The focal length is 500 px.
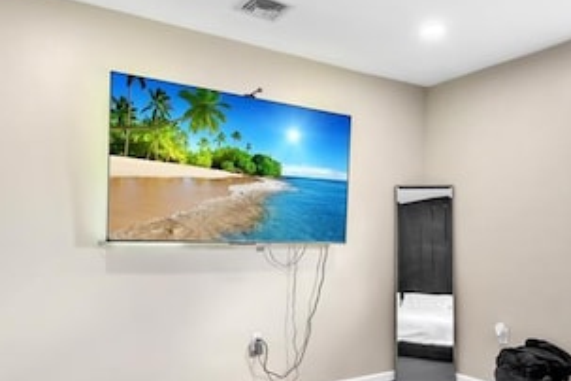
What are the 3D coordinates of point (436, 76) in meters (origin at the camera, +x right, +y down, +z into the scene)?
(1.29, -0.95, 4.25)

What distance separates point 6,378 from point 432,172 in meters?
3.46

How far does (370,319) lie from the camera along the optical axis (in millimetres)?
4068

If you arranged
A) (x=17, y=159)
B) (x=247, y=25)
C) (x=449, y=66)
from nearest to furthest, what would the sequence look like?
(x=17, y=159), (x=247, y=25), (x=449, y=66)

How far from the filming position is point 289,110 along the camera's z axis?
3526 millimetres

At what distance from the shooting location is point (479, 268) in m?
3.92

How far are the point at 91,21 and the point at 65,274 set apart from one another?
148cm

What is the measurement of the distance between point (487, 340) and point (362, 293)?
3.43 ft

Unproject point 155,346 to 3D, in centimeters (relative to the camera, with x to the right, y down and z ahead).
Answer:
(-80, 99, 314)

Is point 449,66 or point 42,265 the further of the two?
point 449,66

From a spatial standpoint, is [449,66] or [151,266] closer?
[151,266]

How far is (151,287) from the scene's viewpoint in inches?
125

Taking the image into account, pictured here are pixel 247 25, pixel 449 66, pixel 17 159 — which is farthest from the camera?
pixel 449 66

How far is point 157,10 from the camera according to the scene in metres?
3.16

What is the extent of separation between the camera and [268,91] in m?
3.72

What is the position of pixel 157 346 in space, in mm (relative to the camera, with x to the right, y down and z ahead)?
(-795, 988, 3144)

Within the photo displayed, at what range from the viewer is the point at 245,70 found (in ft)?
11.9

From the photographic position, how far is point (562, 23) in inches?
124

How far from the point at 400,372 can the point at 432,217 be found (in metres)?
1.33

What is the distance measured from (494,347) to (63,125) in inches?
133

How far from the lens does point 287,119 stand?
352 cm

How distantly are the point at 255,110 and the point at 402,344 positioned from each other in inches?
89.3

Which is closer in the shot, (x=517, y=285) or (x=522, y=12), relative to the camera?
(x=522, y=12)
